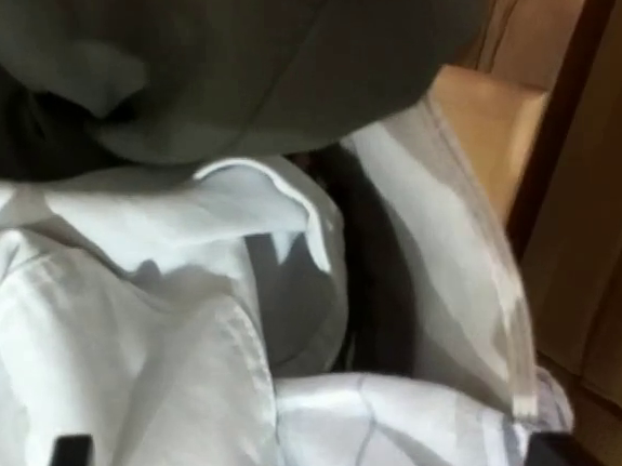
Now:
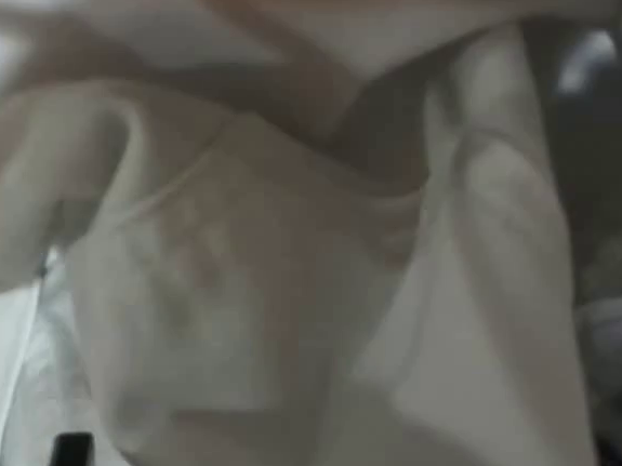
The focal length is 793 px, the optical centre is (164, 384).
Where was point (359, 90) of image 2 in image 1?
[146, 266]
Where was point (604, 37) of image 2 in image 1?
[300, 234]
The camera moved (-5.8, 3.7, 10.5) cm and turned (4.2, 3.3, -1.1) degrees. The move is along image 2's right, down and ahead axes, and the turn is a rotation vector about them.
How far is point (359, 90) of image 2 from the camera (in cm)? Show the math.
Same point in image 1: (146, 266)
Lens distortion: small
Without the rotation = (146, 266) rotated by (-4.2, -3.3, 1.1) degrees = (102, 324)
Parallax in x = 102 - 359 = -257 px
Pixels from centre = 102 - 164 = -62 px
Depth = (focal length * move right - pixels from centre * move ahead) / parallax = (793 * (-5.8) - (-62) * 10.5) / (-257) = (-4599.4 - (-651)) / (-257) = -3948.4 / (-257) = 15.4 cm
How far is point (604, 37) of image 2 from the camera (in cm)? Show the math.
Same point in image 1: (300, 234)
Lens distortion: small
Without the rotation = (300, 234) rotated by (-4.2, -3.3, 1.1) degrees = (254, 297)
Parallax in x = 254 - 604 = -350 px
Pixels from centre = 254 - 164 = 90 px
Depth = (focal length * move right - pixels from centre * move ahead) / parallax = (793 * (-5.8) - 90 * 10.5) / (-350) = (-4599.4 - 945) / (-350) = -5544.4 / (-350) = 15.8 cm
